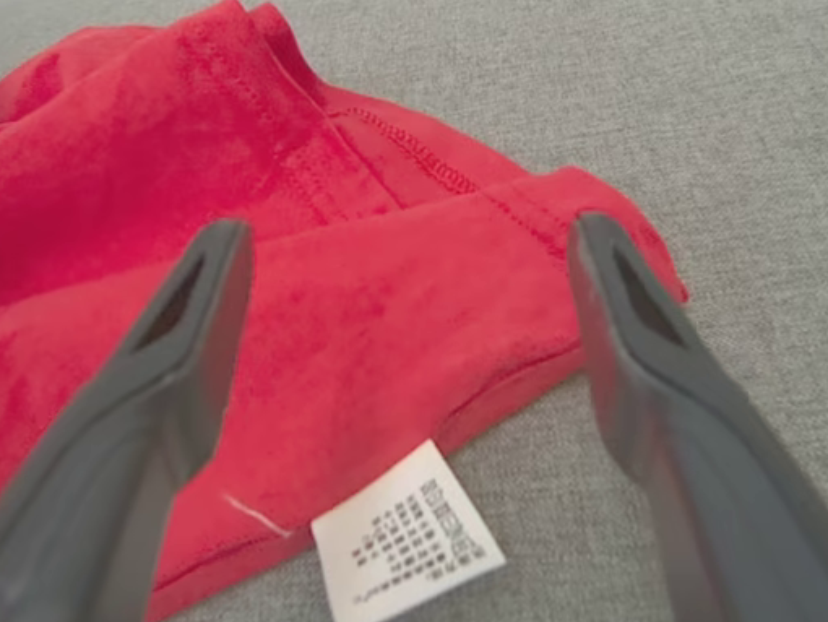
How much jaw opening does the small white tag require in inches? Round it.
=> 1
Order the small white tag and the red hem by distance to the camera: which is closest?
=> small white tag
